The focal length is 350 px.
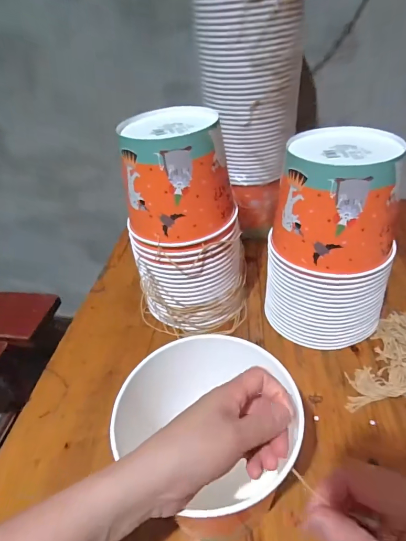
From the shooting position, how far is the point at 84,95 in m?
0.934

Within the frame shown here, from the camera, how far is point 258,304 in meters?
0.593

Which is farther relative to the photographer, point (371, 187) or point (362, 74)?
point (362, 74)

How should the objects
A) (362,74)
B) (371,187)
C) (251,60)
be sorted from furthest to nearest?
(362,74) > (251,60) > (371,187)

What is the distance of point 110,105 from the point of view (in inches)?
36.69

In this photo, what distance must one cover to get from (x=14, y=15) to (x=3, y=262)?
0.806 m

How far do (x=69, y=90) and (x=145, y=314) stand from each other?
2.297ft

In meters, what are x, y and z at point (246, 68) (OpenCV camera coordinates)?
(0.069, -0.317, 0.546)

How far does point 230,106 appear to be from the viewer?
23.10 inches

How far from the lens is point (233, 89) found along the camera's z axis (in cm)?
56.9

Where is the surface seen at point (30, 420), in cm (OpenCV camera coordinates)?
(-22.4, 19.6, 45.2)

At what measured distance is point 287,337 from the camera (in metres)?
0.533

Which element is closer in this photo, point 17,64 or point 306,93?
point 306,93

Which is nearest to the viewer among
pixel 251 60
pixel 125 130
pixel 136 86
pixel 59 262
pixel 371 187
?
pixel 371 187

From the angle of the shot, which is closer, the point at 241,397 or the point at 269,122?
the point at 241,397

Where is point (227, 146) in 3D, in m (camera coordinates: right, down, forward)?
(0.044, -0.222, 0.622)

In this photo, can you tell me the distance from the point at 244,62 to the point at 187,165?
0.832ft

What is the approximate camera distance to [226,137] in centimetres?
61.4

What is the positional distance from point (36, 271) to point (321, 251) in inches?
45.49

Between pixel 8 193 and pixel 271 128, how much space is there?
0.947 m

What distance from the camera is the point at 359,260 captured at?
41.9cm

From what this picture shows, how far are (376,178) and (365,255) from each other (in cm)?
9.5
